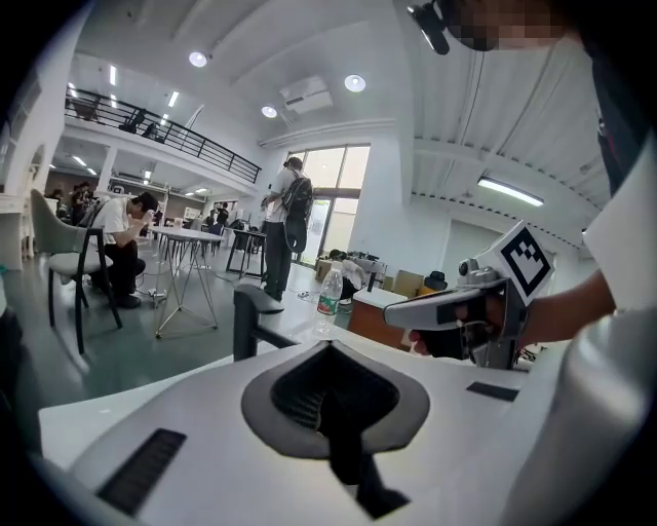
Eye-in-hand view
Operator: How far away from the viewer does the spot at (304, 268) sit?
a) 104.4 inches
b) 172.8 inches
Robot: b) 172.8 inches
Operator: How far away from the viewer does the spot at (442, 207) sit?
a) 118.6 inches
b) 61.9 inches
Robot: a) 118.6 inches
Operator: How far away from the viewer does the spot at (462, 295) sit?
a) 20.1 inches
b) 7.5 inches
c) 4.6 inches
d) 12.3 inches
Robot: c) 4.6 inches
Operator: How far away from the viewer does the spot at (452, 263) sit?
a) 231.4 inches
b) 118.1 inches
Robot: b) 118.1 inches
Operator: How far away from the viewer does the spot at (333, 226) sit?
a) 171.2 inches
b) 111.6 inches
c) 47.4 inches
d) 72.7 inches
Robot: a) 171.2 inches
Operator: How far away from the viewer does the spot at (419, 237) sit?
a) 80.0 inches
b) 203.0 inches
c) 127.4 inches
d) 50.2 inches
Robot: c) 127.4 inches
